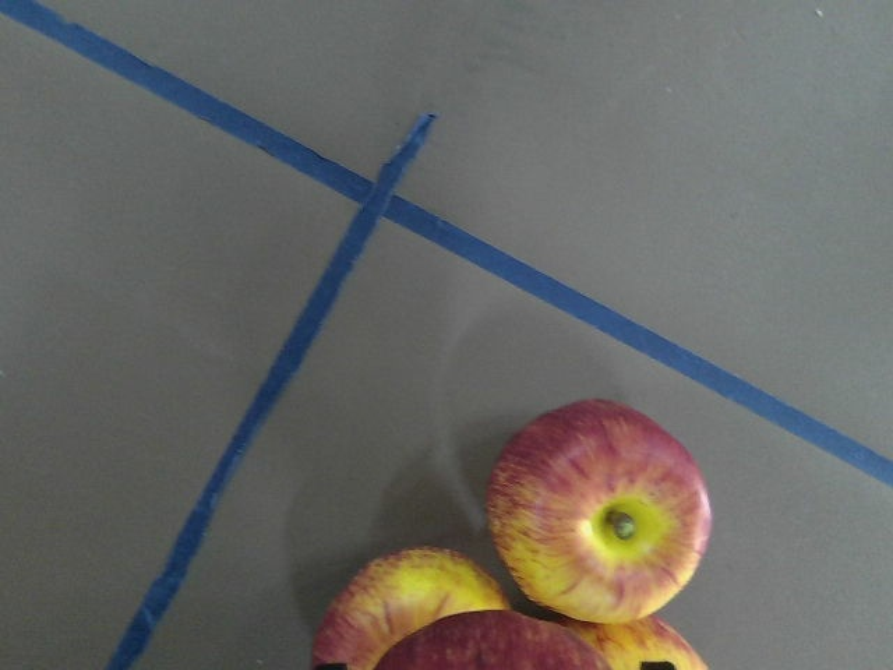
Query: How wide must the gripper open to fit around the table apple at (599,511)? Give it in centimetres. Digits only.
Result: 6.8
